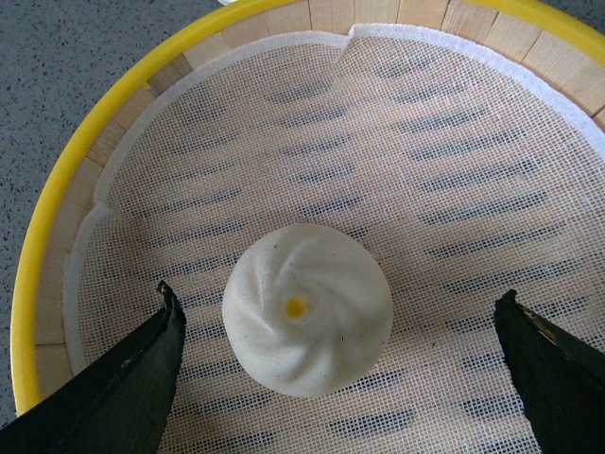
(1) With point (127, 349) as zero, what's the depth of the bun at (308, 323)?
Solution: It's 33 mm farther away.
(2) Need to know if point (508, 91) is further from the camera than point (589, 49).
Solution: Yes.
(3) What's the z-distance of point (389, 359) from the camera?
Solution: Point (389, 359) sits about 139 mm away.
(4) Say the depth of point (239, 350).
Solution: Around 119 mm.
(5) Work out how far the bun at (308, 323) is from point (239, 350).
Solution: Approximately 26 mm.
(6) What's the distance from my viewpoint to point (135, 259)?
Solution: About 156 mm.
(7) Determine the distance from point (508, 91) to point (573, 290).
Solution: Looks like 81 mm.
